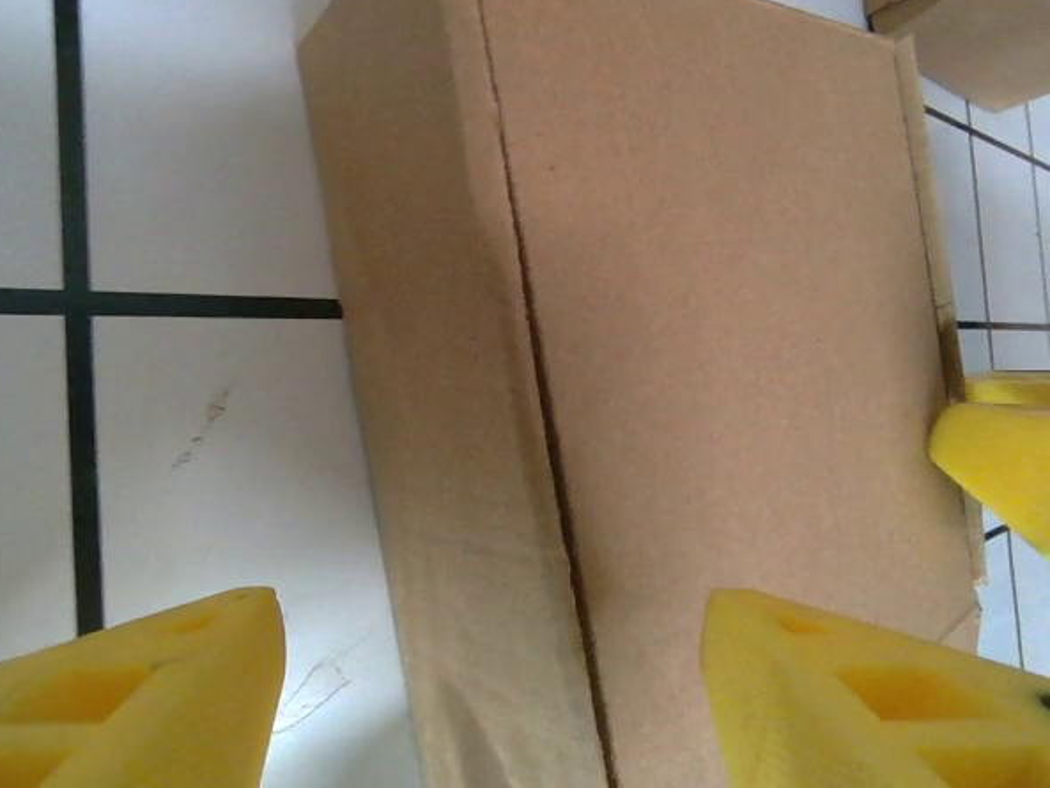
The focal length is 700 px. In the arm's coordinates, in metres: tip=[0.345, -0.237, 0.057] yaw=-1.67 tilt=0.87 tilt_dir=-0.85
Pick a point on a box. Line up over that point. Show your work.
Box: at (627, 186)
Where the gripper would land: (329, 575)
Offset right in the image ~ 0.023 m
Offset up in the image ~ 0.064 m
Image right, in the arm's axes = (cos(yaw), sin(yaw)) = (cos(-1.67), sin(-1.67)) = (-0.099, -0.995)
Image up, in the arm's axes = (-sin(yaw), cos(yaw)) = (0.995, -0.099)
Move = offset right * image right + offset up * image up = 0.023 * (-0.099, -0.995) + 0.064 * (0.995, -0.099) = (0.061, -0.029) m
Target = tip + move = (0.345, -0.237) + (0.061, -0.029) = (0.406, -0.266) m
Length of the move = sqrt(0.061**2 + (-0.029)**2) = 0.068 m
Lined up before moving (within 0.02 m)? 0.068 >= 0.02, so no
